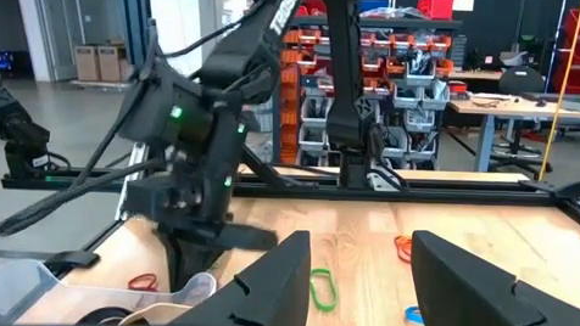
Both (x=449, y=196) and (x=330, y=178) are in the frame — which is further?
(x=330, y=178)

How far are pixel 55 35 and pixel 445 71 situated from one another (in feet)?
16.307

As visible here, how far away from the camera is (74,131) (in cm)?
376.8

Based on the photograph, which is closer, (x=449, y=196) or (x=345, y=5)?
(x=345, y=5)

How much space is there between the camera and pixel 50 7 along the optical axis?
200.22 inches

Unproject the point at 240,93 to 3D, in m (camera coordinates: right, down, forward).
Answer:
(-0.048, -0.069, 0.397)

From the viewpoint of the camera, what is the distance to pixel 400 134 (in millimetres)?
2181

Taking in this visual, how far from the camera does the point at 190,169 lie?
0.387 meters

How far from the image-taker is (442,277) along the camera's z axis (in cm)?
8.1

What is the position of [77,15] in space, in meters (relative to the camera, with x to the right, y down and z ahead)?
(-2.676, -1.868, 5.267)

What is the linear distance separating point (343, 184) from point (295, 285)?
627 millimetres

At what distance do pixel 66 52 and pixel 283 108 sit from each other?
13.327 ft

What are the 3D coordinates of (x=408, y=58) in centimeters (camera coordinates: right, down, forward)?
(62.5, -54.4, 204.2)

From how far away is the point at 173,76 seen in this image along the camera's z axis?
0.362 m

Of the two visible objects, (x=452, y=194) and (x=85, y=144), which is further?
(x=85, y=144)

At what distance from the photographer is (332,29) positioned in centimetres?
58.6

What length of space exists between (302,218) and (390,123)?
1.713 m

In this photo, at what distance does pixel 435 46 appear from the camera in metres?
1.994

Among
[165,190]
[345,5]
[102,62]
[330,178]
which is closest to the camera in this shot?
[165,190]

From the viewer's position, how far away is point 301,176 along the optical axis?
769 mm

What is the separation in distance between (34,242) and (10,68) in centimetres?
408.7

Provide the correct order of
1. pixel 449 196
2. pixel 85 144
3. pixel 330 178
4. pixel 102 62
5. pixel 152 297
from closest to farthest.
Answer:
1. pixel 152 297
2. pixel 449 196
3. pixel 330 178
4. pixel 85 144
5. pixel 102 62

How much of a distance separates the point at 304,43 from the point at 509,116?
46.52 inches
